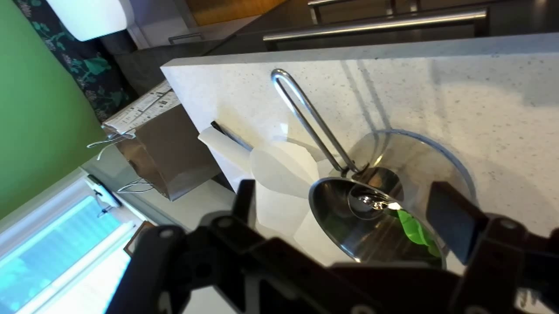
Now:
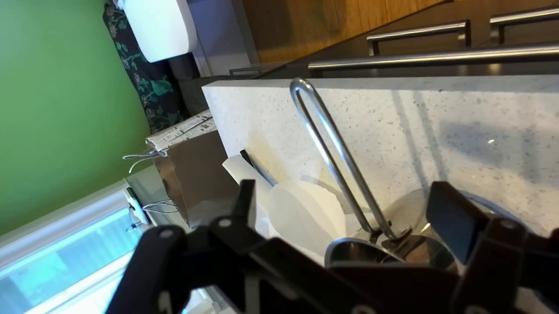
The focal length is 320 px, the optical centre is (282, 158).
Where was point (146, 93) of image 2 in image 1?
[81, 74]
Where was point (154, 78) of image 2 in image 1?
[87, 56]
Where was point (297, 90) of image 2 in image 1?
[276, 77]
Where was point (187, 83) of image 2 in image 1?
[124, 57]
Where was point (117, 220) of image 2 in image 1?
[82, 209]
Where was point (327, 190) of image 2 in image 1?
[297, 145]
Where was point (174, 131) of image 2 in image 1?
[131, 112]
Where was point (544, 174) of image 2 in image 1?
[449, 111]
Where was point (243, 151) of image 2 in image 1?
[213, 123]
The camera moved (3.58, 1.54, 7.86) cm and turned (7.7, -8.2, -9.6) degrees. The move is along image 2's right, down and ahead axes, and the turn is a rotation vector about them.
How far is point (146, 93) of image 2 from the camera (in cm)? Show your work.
In image 1: (81, 74)
Lens distortion: small
With the camera's turn undone = (81, 74) rotated by (-7.7, 8.2, 9.6) degrees = (156, 97)
Shift in x = 156 - 146 = 10 px
Pixels from centre = 156 - 282 = -126 px
Depth = (focal length · move right - pixels from centre · move ahead) / shift = (320 · 3.58 - (-126) · 7.86) / 10 = (1145.6 - (-990.36)) / 10 = 2135.96 / 10 = 213.6 cm
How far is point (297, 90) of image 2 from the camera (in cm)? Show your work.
In image 1: (276, 77)
Lens distortion: small
With the camera's turn undone = (276, 77) rotated by (-7.7, 8.2, 9.6) degrees = (331, 125)
Shift in y = 125 - 90 = 35 px
Pixels from centre = 125 - 158 = -33 px
Depth = (focal length · move down - pixels from centre · move ahead) / shift = (320 · 1.54 - (-33) · 7.86) / 35 = (492.8 - (-259.38)) / 35 = 752.18 / 35 = 21.5 cm
